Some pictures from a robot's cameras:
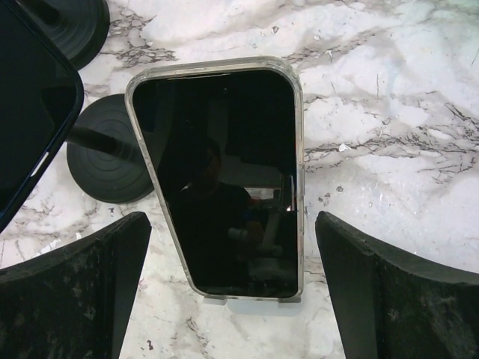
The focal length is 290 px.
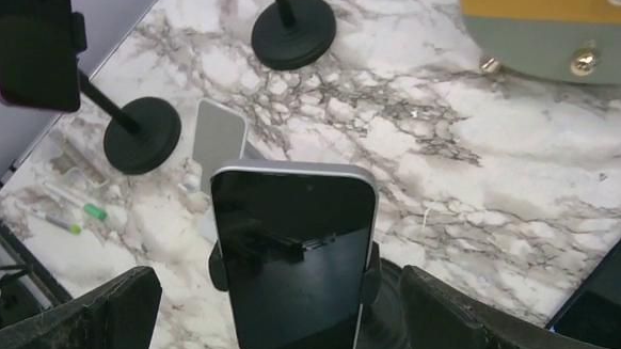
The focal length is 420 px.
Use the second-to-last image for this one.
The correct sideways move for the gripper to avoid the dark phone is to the right.
